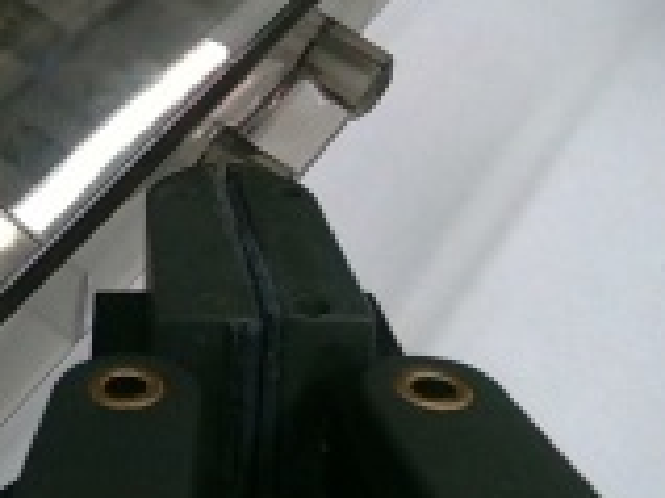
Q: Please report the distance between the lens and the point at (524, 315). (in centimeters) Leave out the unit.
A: 22.1
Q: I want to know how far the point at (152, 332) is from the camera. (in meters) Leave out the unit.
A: 0.079
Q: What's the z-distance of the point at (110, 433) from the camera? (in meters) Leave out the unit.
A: 0.066
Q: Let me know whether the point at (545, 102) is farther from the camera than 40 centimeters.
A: no
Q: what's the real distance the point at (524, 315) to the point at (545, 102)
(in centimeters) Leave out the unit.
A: 6.9
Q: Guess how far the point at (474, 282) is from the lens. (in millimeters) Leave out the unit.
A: 223
